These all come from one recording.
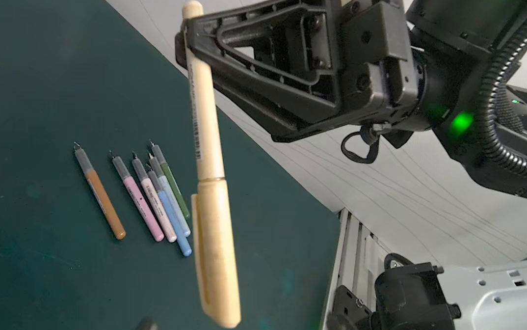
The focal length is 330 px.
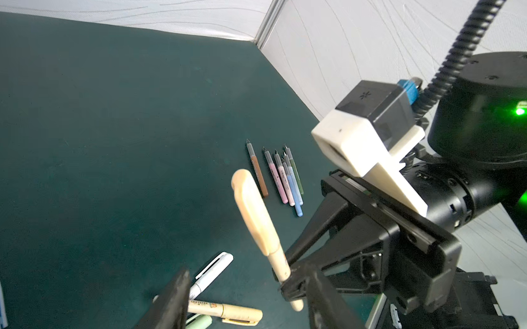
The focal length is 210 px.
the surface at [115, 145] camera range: 30.1 centimetres
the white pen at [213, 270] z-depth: 27.5 centimetres
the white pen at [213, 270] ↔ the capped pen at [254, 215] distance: 20.5 centimetres
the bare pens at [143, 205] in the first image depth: 36.9 centimetres
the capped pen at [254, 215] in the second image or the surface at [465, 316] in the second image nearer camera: the capped pen at [254, 215] in the second image
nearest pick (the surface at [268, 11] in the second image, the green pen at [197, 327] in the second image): the green pen at [197, 327] in the second image
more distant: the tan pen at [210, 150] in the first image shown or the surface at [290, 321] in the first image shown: the surface at [290, 321] in the first image shown
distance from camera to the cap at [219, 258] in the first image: 13.1 centimetres
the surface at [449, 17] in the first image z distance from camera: 19.9 centimetres
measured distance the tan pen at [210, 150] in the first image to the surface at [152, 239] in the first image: 26.0 centimetres
